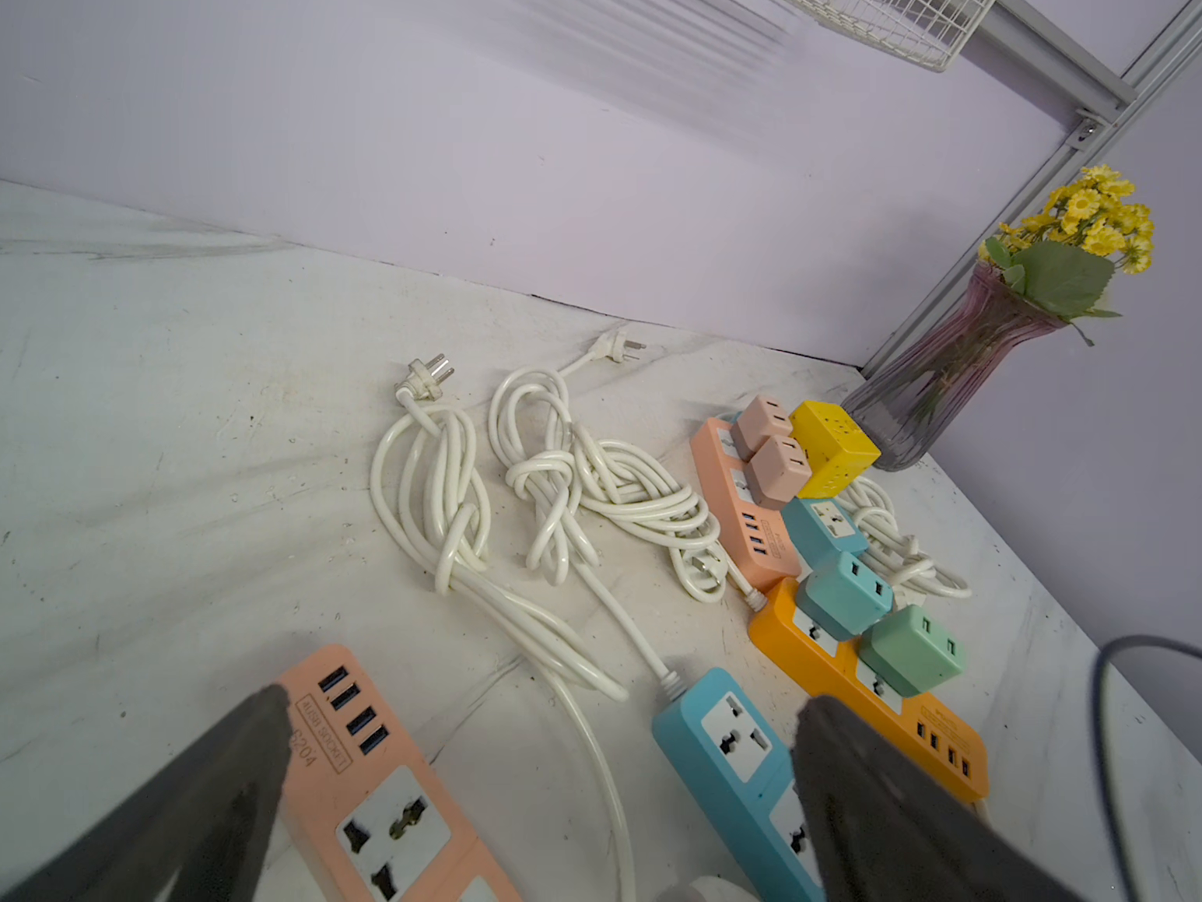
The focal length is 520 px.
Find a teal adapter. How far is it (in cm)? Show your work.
Position in the image: (844, 595)
Endpoints: (820, 625), (869, 568)
Apparent size = √((869 − 820)² + (625 − 568)²) = 75 px
Physical size ≈ 5.1 cm
Depth = focal length × physical size / apparent size = 520 × 5.1 / 75 = 35.4 cm
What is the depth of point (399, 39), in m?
0.409
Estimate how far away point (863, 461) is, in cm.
45.6
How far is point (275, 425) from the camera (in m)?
0.356
